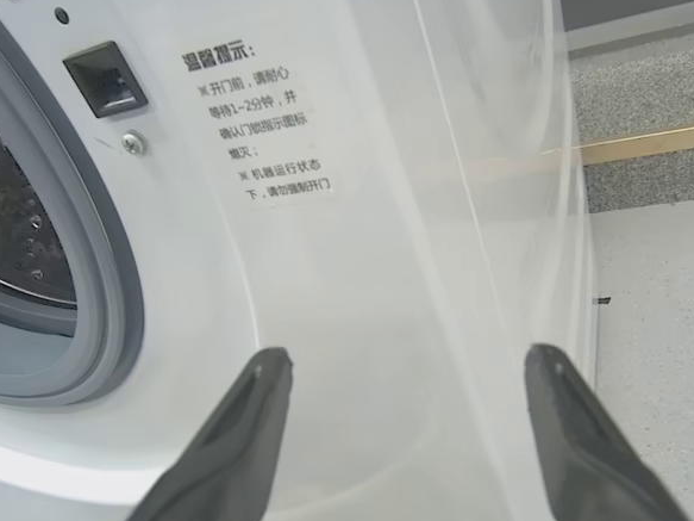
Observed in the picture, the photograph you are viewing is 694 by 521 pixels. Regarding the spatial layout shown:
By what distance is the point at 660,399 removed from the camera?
1.878ft

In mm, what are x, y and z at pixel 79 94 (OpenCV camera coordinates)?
(-95, -58, 219)

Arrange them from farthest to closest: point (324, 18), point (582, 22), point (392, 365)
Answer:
point (582, 22) → point (392, 365) → point (324, 18)

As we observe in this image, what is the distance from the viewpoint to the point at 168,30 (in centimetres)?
16.8

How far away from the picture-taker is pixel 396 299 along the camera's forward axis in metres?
0.204

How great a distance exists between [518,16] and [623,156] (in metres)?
0.528

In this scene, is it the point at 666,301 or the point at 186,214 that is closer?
the point at 186,214

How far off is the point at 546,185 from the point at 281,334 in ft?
0.783

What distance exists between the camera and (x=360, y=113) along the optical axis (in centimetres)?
16.5

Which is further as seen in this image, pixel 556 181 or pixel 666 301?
pixel 666 301

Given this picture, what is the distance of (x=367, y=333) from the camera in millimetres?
219

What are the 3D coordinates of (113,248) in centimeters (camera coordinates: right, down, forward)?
(-10.2, -0.5, 26.9)

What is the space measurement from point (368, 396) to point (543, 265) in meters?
0.176

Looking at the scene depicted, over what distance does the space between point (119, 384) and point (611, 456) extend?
1.085 feet

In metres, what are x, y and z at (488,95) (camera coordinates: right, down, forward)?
(0.064, -0.075, 0.265)

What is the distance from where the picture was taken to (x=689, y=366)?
0.590 meters

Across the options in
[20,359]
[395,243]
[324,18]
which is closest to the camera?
[324,18]

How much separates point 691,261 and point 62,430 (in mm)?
703

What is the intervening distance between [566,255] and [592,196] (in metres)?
0.430

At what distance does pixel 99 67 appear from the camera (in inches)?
8.14

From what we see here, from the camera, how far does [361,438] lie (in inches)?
10.42

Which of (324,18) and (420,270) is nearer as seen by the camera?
(324,18)

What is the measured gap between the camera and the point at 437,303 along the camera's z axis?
200 mm
